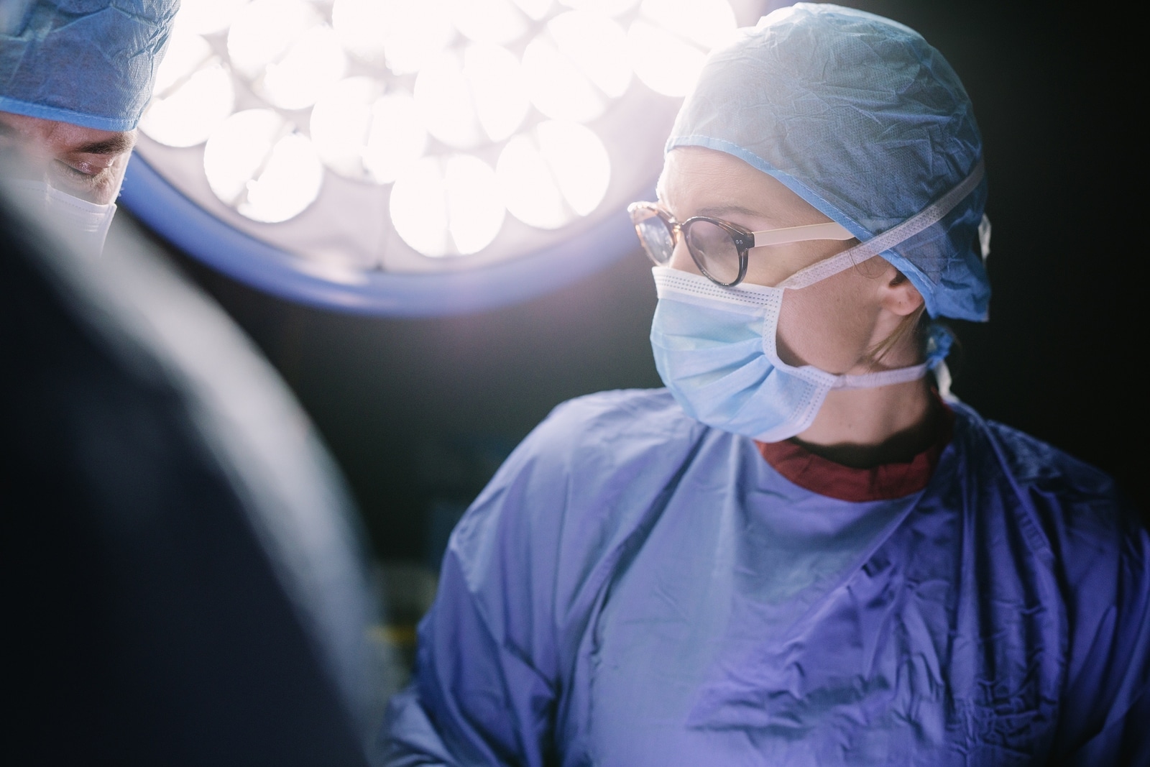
Depth reading at the glasses frame located at (733, 230)?
The glasses frame located at (733, 230) sits 25.1 inches from the camera.
Report the longest visible dimension of the glasses frame located at (733, 230).
The length of the glasses frame located at (733, 230) is about 5.1 inches.
Give me the depth of the eyeglasses located at (714, 239).
The eyeglasses located at (714, 239) has a depth from the camera of 25.5 inches.
how long is the thing, the eyeglasses located at (714, 239)
The estimated length of the eyeglasses located at (714, 239) is 5.1 inches.
